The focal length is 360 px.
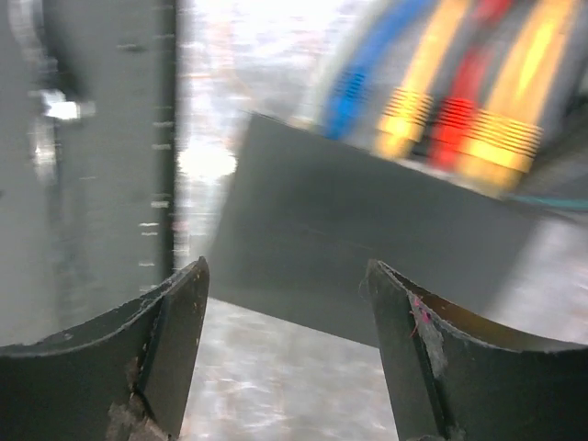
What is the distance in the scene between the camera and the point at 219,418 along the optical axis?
0.842 feet

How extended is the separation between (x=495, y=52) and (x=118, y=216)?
0.218 metres

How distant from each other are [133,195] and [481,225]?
19.9cm

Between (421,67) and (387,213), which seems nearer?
(421,67)

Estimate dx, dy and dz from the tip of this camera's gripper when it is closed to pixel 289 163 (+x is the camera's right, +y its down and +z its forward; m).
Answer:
(0.001, -0.052, 0.047)

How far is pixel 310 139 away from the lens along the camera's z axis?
0.629 ft

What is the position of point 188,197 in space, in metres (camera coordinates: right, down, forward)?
(-0.058, -0.014, 0.203)

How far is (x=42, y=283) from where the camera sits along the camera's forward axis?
21.8cm

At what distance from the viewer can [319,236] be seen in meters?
0.210

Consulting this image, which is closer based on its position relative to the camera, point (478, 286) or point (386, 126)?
point (386, 126)

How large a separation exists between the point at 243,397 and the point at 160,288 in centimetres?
17.0

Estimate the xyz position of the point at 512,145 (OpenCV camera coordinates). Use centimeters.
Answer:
(11.0, -3.8, 17.8)

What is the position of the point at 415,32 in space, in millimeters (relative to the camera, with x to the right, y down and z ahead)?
(60, -92, 174)

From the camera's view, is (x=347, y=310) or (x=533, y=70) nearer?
(x=533, y=70)

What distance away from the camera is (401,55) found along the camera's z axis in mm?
177

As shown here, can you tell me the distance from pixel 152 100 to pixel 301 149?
0.082 m

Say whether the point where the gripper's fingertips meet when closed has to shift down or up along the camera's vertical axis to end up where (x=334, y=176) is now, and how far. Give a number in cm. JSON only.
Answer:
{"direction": "up", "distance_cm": 4.5}

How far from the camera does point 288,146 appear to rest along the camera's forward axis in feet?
0.634

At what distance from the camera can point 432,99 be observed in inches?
7.22

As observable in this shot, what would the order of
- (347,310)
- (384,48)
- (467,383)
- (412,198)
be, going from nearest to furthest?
(467,383)
(384,48)
(412,198)
(347,310)

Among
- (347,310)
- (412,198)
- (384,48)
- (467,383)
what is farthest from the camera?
(347,310)

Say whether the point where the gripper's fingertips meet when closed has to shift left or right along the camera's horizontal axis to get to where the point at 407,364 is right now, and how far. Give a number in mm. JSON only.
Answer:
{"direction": "right", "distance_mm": 35}

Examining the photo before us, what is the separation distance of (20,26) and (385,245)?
219 millimetres

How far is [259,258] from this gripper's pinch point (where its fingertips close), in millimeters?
68

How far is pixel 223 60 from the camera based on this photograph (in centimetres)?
18.0

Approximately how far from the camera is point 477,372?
0.064 meters

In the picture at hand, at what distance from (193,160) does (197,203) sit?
2.5 cm
